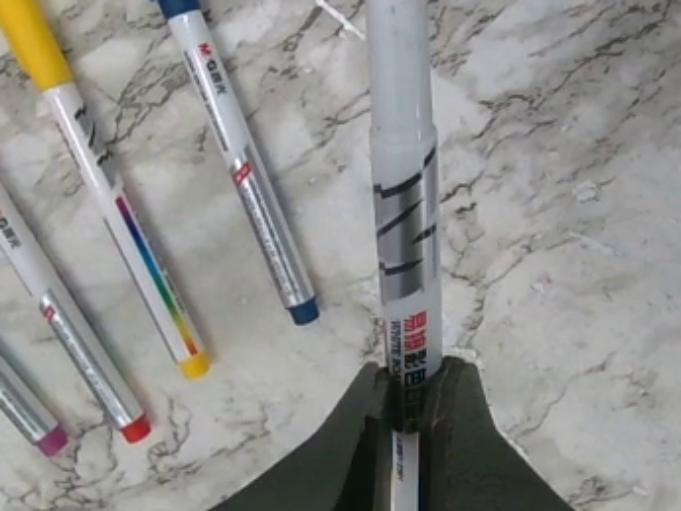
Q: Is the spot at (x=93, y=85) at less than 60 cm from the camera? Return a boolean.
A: true
